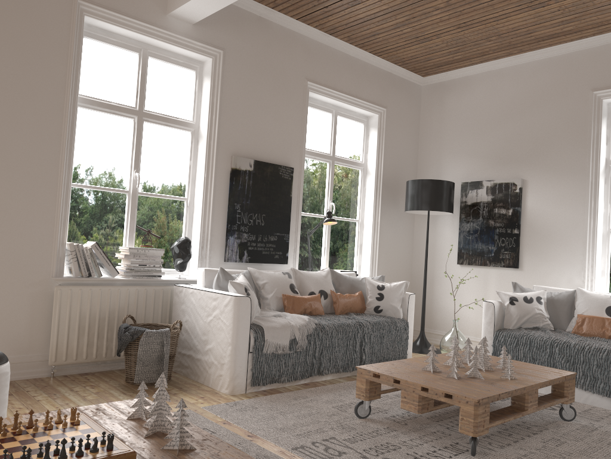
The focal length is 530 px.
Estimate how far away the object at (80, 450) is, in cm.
150.6
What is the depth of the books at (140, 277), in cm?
407.3
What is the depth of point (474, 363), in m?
2.954
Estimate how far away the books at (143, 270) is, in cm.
408.0
